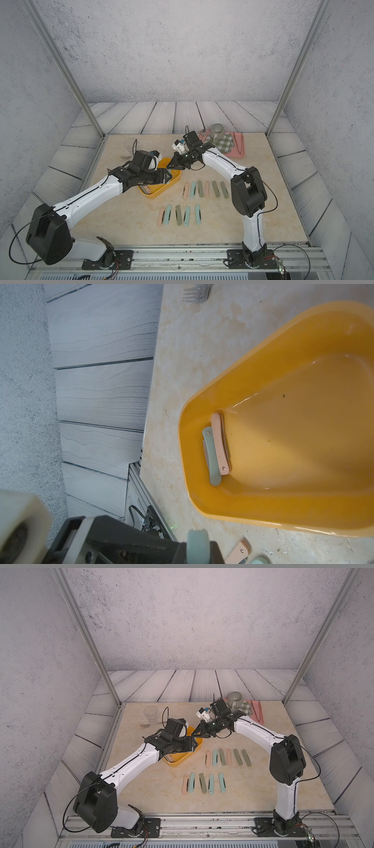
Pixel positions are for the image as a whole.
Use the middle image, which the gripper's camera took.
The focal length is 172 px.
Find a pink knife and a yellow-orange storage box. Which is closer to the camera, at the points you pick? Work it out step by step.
Pink knife: pixel (221, 444), depth ~ 28.3 cm
Yellow-orange storage box: pixel (303, 523), depth ~ 15.3 cm
Comparison: 15.3 < 28.3
Closer: yellow-orange storage box
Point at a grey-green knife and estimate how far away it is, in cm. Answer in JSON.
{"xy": [212, 460], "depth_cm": 29.3}
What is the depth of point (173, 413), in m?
0.422
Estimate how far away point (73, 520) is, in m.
0.119
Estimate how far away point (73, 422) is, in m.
0.674
